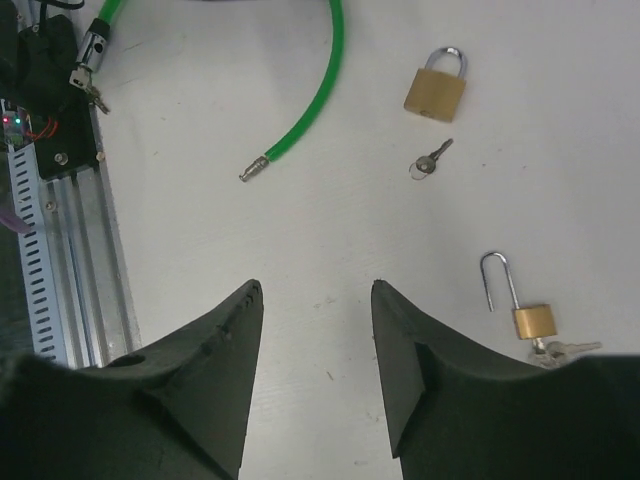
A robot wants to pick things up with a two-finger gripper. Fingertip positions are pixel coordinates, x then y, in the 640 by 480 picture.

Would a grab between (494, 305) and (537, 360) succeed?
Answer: No

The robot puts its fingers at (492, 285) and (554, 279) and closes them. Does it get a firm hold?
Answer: No

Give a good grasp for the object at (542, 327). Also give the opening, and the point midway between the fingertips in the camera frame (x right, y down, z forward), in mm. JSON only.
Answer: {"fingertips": [[501, 326], [563, 318]], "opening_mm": 51, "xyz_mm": [182, 69, 335]}

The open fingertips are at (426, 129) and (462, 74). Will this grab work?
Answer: Yes

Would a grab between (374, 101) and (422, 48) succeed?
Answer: No

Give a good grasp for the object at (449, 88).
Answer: [[400, 88], [469, 108]]

